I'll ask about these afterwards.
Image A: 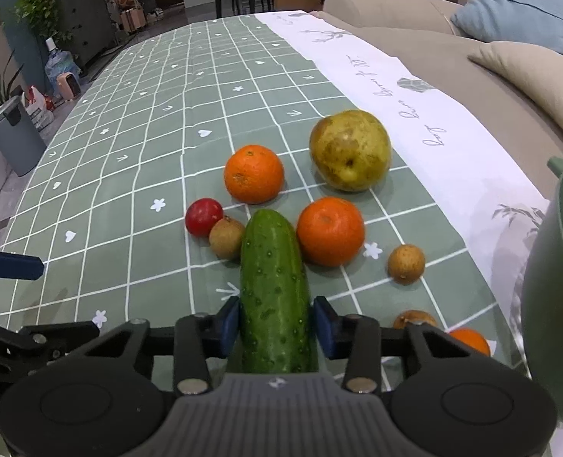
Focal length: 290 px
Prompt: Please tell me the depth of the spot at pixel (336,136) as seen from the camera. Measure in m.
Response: approximately 0.180 metres

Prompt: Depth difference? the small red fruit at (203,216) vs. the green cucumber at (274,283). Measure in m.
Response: approximately 0.056 metres

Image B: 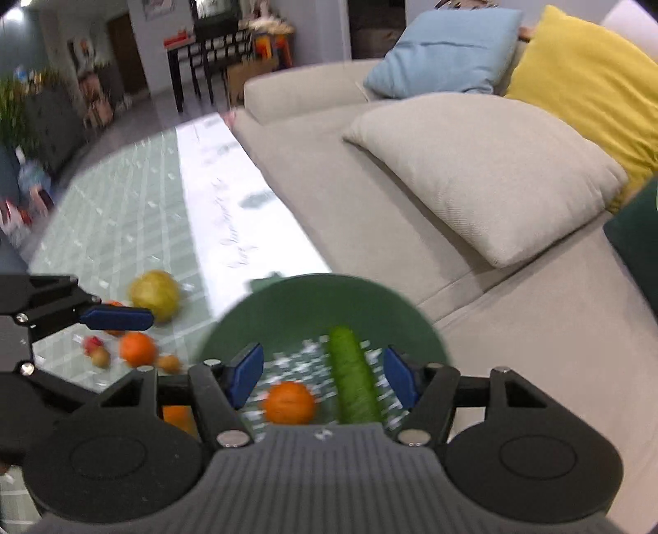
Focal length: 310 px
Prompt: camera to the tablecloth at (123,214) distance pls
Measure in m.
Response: approximately 0.534 metres

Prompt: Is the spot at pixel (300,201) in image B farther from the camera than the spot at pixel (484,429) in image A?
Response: yep

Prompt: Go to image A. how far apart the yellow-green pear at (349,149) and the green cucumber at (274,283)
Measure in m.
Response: approximately 0.100 metres

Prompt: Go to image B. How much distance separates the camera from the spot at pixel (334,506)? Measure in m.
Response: approximately 0.036 metres

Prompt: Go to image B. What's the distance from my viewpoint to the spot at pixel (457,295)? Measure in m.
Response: approximately 0.347 metres

